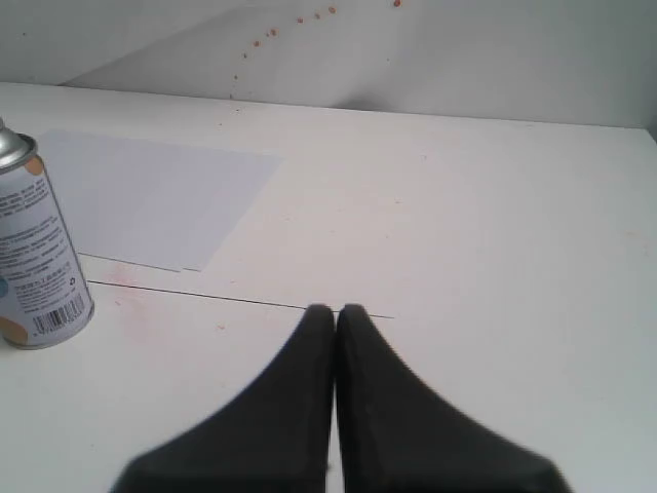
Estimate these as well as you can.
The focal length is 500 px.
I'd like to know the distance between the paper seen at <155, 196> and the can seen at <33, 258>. That's roughly 7.9 in.
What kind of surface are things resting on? A white, slightly marked tabletop.
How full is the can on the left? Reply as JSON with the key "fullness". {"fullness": "can't tell from the photo"}
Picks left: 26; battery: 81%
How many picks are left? There are 26 picks left.
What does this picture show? A mostly bare white surface with a printed metal can at the left edge, a pale flat sheet near it, and dark gripper fingers reaching in from the bottom.
